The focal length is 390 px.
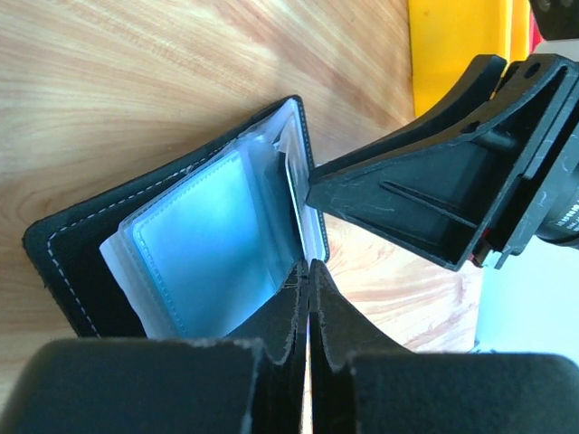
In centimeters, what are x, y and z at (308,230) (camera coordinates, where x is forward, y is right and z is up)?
(20.4, 1.0, -0.7)

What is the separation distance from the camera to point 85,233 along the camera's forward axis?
11.9cm

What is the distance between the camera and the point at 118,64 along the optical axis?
135mm

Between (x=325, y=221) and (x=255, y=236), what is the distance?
9.7cm

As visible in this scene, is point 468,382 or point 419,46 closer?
point 468,382

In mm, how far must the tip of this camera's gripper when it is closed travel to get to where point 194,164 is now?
59

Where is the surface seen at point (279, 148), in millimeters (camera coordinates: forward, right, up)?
(182, -4, 32)

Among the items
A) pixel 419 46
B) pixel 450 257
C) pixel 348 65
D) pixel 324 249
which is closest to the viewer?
pixel 450 257

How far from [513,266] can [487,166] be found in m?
0.631

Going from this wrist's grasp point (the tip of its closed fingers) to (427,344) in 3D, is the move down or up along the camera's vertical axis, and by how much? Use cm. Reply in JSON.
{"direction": "down", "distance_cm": 13.4}

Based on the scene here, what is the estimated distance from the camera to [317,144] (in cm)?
23.2

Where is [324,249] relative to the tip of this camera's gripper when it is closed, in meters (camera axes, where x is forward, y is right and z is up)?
(0.079, 0.013, 0.000)

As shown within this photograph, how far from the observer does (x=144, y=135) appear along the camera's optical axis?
0.145 metres

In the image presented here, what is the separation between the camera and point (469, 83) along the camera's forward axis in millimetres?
202

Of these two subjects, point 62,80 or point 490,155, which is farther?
point 490,155

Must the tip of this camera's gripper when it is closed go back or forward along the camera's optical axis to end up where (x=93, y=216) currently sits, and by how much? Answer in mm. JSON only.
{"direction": "back", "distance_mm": 26}

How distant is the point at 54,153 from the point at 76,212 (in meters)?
0.019

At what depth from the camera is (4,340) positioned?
11.7 cm

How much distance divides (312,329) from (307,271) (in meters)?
0.045

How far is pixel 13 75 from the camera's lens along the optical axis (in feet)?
0.369

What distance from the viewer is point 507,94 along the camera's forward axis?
0.159 metres

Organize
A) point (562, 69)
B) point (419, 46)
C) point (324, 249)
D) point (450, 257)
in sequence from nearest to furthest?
point (562, 69), point (450, 257), point (324, 249), point (419, 46)

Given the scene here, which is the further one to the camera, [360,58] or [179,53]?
[360,58]

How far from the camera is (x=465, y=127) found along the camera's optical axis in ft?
0.535

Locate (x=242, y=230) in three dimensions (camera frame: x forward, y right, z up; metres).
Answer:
(0.151, -0.018, -0.005)

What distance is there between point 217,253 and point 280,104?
0.095 m

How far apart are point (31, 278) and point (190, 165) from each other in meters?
0.064
